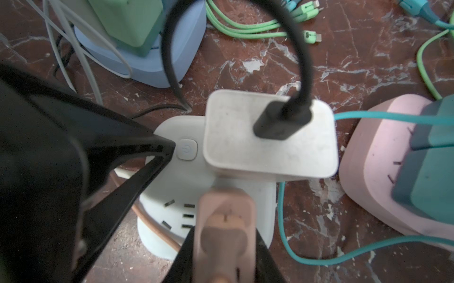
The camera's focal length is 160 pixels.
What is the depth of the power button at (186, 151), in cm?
11.4
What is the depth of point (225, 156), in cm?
6.3
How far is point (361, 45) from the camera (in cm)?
17.5
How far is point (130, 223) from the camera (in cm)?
14.0
